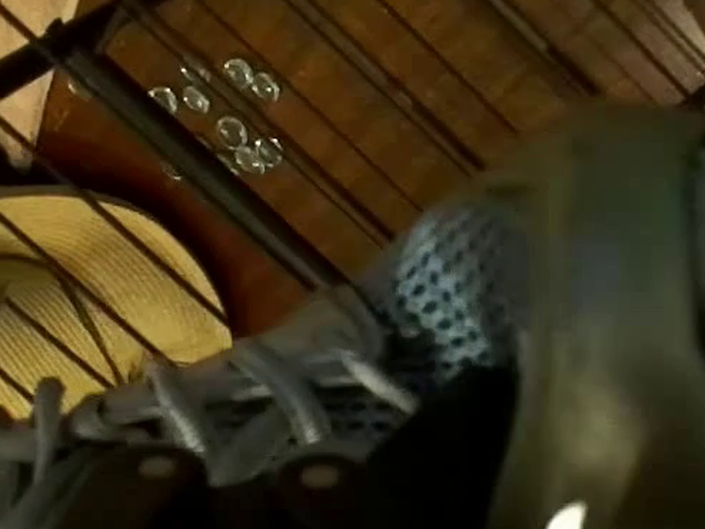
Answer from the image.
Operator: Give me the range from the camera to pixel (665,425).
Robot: 0.126 m
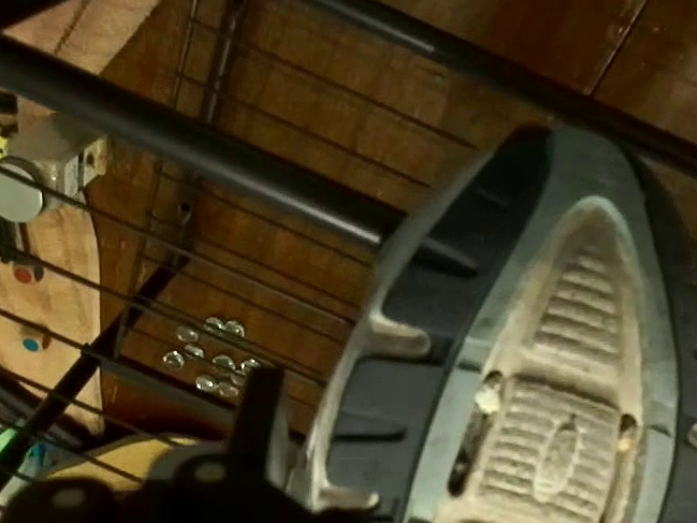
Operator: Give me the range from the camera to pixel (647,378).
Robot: 0.180 m
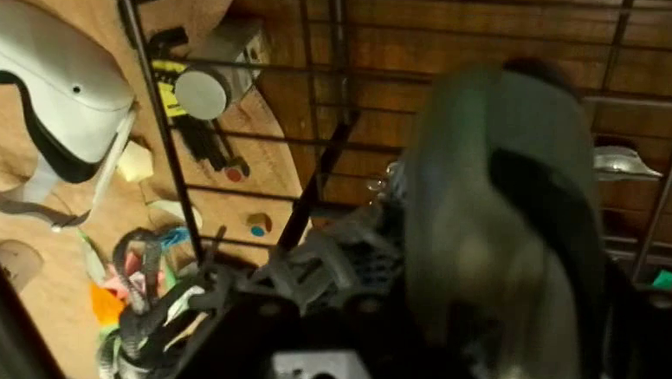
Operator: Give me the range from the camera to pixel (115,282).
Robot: 0.816 m
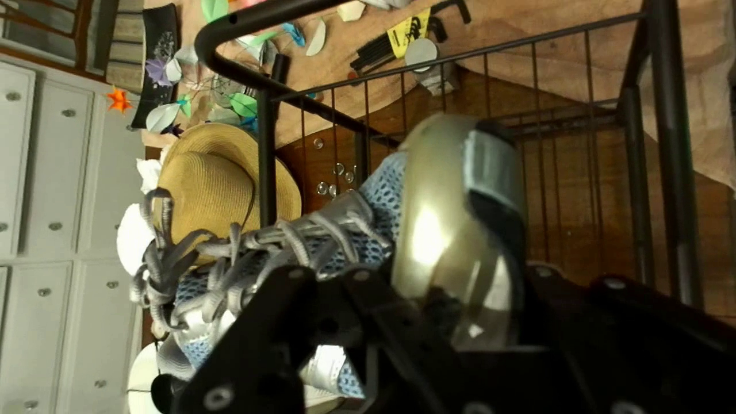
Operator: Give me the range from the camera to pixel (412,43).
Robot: 0.526 m
